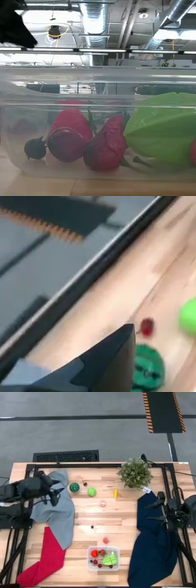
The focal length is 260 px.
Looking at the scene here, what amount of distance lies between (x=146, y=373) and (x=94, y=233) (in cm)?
187.5

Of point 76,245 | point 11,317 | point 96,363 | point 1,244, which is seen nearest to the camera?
point 96,363

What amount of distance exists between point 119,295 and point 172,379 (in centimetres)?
16.4

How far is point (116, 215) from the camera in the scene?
7.150ft

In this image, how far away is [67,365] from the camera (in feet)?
0.239

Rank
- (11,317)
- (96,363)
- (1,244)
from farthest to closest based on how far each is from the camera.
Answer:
(1,244)
(11,317)
(96,363)

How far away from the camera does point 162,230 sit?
0.516 metres

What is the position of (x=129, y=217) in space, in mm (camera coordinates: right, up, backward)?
(255, 615, -2106)

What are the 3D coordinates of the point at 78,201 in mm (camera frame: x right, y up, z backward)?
(-166, 834, -2444)

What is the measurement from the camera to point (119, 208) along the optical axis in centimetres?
223.9

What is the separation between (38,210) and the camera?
8.125ft

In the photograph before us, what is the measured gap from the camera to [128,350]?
9.0 centimetres

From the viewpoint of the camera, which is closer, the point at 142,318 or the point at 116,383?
the point at 116,383

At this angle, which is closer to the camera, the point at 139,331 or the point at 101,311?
the point at 139,331

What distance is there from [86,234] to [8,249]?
59.6cm

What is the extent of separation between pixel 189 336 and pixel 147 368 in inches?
3.97

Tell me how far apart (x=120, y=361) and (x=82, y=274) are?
15.31 inches

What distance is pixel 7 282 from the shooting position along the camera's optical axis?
6.347 ft

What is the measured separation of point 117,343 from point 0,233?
8.013ft

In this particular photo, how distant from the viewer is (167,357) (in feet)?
1.114

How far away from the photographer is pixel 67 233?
2.151 metres

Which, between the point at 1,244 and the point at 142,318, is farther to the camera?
the point at 1,244

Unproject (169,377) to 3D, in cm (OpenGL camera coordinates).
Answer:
(8.9, -10.5, -32.2)
